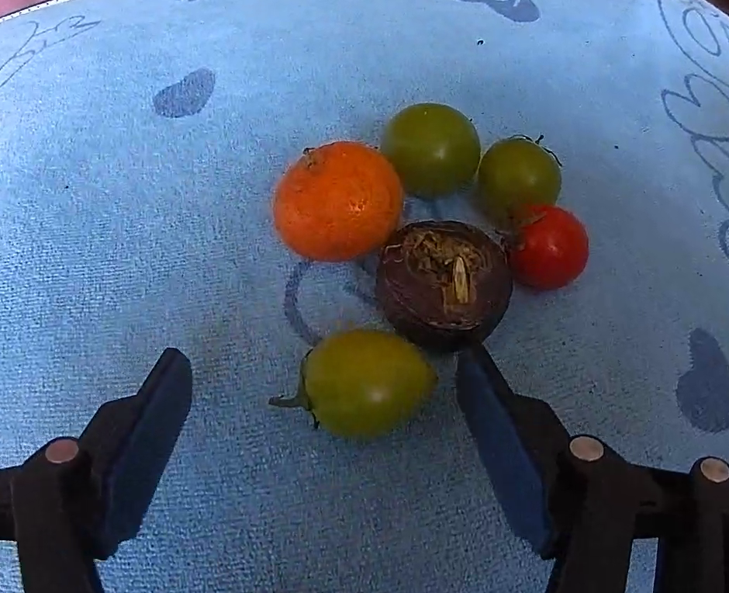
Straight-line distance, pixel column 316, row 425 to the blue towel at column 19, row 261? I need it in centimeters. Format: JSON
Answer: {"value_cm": 12.5}
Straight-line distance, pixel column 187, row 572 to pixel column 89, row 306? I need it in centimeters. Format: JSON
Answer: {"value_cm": 9.0}
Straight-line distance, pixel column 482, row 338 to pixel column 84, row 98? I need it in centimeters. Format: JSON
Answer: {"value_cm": 22.0}
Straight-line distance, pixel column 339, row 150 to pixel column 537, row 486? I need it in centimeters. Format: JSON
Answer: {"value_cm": 10.5}
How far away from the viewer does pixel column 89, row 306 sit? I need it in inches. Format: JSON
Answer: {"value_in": 5.5}
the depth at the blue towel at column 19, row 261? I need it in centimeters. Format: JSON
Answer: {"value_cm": 14.4}
